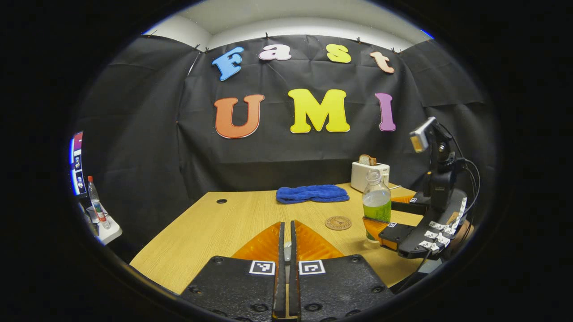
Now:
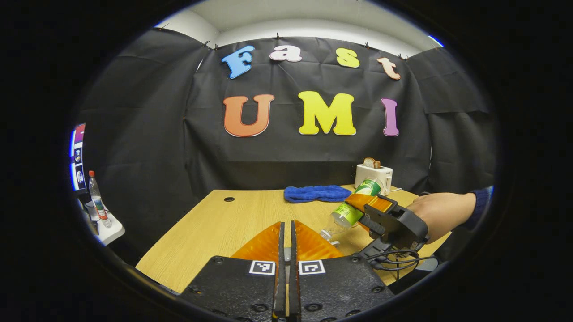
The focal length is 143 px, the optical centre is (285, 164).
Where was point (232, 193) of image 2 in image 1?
[224, 195]
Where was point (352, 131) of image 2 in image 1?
[346, 128]
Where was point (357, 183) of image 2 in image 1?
[353, 182]
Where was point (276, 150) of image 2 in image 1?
[268, 150]
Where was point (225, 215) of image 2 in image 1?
[217, 217]
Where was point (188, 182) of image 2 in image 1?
[183, 185]
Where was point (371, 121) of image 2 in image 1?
[365, 117]
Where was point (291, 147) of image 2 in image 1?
[283, 146]
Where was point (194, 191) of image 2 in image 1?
[189, 194]
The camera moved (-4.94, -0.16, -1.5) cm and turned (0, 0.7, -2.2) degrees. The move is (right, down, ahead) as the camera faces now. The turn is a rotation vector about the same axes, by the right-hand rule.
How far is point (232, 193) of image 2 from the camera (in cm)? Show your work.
In image 1: (224, 195)
Lens distortion: too large to triangulate
Depth ≈ 71.3 cm
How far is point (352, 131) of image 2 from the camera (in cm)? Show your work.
In image 1: (346, 128)
Lens distortion: too large to triangulate
Depth ≈ 75.3 cm
